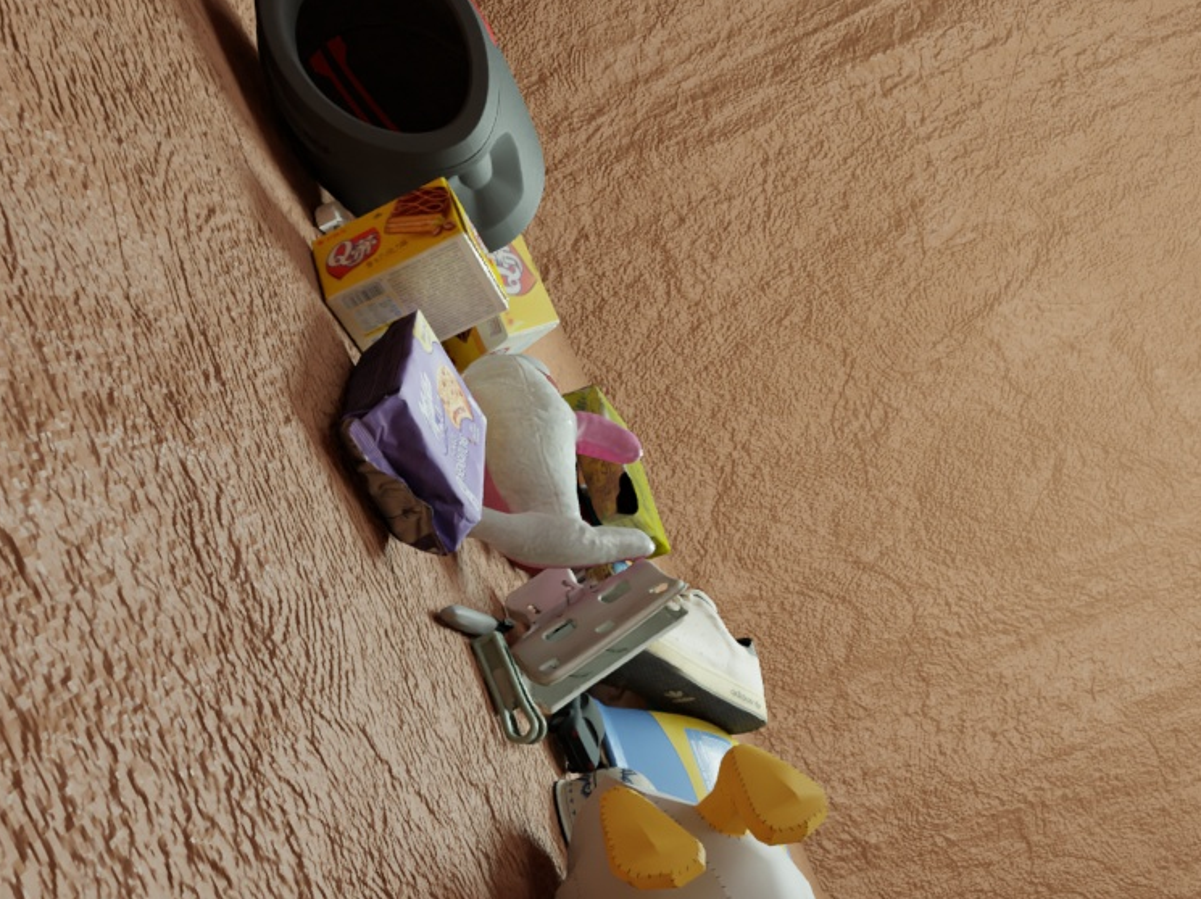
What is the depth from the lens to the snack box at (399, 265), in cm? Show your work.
Edges: (332, 314), (481, 241)
True size parallel to the image plane ≈ 11.2 cm
Size in pixels = √((481 - 332)² + (314 - 241)²) = 166 px
Focal length ≈ 1480 px
Depth = focal length × true size / size in pixels = 1480 × 11.2 / 166 = 99.9 cm
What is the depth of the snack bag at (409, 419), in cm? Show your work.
Edges: (363, 352), (470, 532)
True size parallel to the image plane ≈ 12.8 cm
Size in pixels = √((470 - 363)² + (532 - 352)²) = 209 px
Depth = focal length × true size / size in pixels = 1480 × 12.8 / 209 = 90.6 cm
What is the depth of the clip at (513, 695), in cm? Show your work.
Edges: (480, 635), (534, 744)
True size parallel to the image plane ≈ 7.7 cm
Size in pixels = √((534 - 480)² + (744 - 635)²) = 122 px
Depth = focal length × true size / size in pixels = 1480 × 7.7 / 122 = 93.4 cm
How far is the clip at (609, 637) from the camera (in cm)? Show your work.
Edges: (529, 695), (686, 584)
True size parallel to the image plane ≈ 13.8 cm
Size in pixels = √((686 - 529)² + (695 - 584)²) = 192 px
Depth = focal length × true size / size in pixels = 1480 × 13.8 / 192 = 106.4 cm
